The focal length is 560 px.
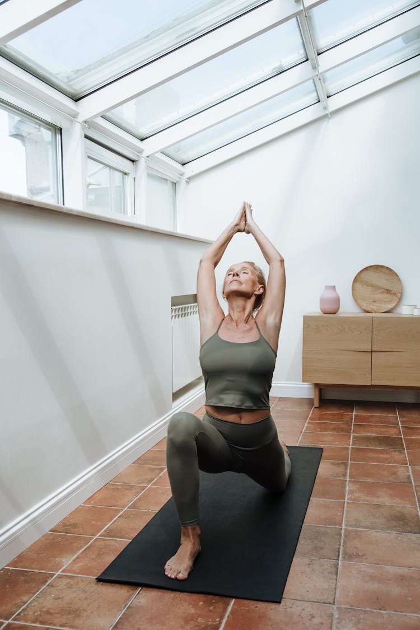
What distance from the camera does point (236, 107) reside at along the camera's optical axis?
410 centimetres

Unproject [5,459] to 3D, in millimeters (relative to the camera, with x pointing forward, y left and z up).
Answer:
(2113, 765, -542)

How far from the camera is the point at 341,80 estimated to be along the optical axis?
4.55 meters

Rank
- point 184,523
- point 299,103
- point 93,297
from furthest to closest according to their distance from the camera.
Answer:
point 299,103, point 93,297, point 184,523

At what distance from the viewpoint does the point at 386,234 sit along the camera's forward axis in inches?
186

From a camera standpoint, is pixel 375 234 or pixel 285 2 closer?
pixel 285 2

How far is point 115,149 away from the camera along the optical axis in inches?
149

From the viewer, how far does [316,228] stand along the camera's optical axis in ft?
16.0

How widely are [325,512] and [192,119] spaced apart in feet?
9.45

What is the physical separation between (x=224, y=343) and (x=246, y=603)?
0.96 meters

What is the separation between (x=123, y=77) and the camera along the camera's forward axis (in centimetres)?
311

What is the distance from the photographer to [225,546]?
217cm

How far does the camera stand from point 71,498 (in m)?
2.55

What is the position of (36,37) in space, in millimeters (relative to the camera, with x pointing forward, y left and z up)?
(2561, 790, 1262)

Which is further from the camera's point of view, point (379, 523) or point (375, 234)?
point (375, 234)

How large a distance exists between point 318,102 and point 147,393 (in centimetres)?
285

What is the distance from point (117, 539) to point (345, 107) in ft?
12.9

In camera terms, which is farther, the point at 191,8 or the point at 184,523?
the point at 191,8

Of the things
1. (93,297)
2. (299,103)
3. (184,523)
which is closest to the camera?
(184,523)

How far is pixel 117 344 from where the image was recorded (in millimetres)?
3053

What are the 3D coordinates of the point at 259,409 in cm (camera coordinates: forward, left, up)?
(230, -20, -39)

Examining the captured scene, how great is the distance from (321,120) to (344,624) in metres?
4.11

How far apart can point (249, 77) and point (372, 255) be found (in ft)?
5.89
